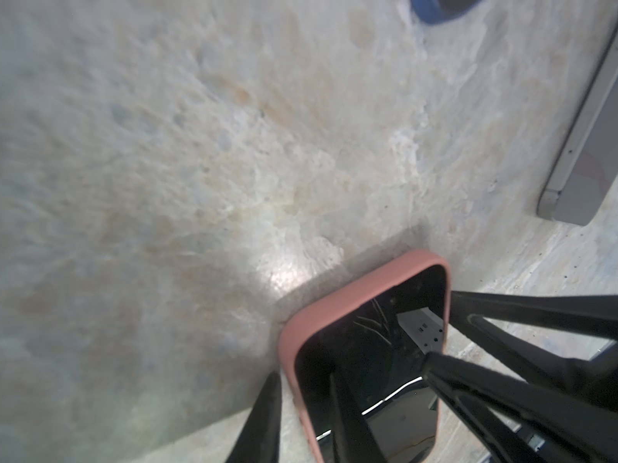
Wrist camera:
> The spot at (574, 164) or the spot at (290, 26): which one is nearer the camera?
The spot at (290, 26).
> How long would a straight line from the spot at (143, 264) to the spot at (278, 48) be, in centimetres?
5.8 centimetres.
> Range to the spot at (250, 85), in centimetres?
6.1 centimetres.
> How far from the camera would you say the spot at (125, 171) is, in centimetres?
5.4 centimetres.
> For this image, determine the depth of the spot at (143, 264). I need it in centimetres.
6.1 centimetres.
